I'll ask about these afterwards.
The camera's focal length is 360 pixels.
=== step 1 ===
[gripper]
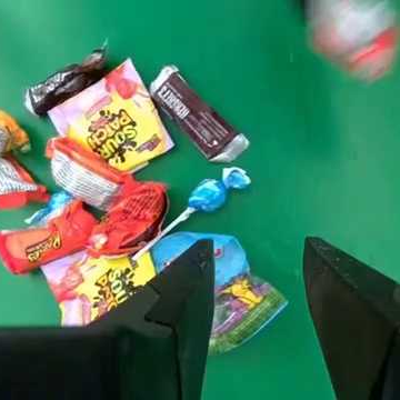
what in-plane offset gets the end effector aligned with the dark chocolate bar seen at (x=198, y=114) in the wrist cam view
28 millimeters left, 22 millimeters up
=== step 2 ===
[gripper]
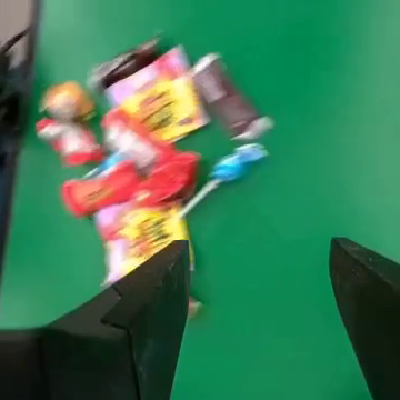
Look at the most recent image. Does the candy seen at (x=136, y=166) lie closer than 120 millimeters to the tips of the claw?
no
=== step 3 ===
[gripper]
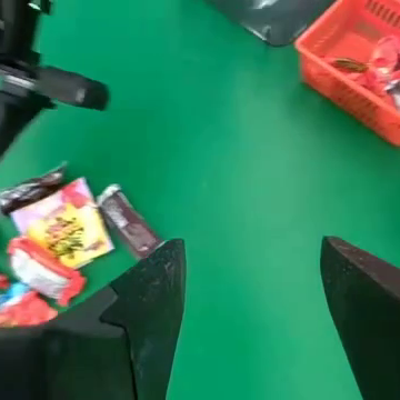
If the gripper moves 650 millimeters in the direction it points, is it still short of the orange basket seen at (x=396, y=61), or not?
no
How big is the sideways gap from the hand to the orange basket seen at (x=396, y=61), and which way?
161 millimeters right
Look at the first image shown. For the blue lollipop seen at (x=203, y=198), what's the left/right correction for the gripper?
24 millimeters left
